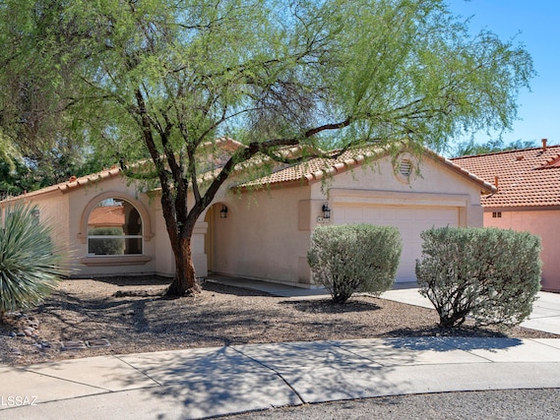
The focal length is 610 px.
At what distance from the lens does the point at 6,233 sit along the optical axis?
350 inches

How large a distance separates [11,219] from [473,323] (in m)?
7.66

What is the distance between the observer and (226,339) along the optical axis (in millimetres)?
8743

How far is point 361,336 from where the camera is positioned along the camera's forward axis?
9.10m

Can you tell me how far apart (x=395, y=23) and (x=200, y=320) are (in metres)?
6.03

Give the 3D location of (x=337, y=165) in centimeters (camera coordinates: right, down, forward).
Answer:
(144, -112, 1530)

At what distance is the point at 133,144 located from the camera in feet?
42.8

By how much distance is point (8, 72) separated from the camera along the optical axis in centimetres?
1032

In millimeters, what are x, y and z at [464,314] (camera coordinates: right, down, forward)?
(2892, 1640, 9582)

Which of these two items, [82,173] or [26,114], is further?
[82,173]

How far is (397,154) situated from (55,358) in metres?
7.37

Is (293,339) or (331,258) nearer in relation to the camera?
(293,339)

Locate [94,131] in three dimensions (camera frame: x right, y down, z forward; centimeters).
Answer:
(-373, -159, 1214)

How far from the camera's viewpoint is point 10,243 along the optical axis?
8813 mm

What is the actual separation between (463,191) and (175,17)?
35.4 feet

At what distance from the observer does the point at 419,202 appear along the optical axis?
1718cm

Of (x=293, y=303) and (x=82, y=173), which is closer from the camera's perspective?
(x=293, y=303)

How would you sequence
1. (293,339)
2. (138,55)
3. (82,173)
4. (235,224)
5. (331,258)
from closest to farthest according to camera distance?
(293,339) < (138,55) < (331,258) < (235,224) < (82,173)

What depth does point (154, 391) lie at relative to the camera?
597 cm

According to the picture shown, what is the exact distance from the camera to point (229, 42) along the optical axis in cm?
1065

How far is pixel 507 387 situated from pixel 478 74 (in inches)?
224

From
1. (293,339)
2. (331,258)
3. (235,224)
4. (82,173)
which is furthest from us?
(82,173)

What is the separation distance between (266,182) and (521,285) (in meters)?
7.87
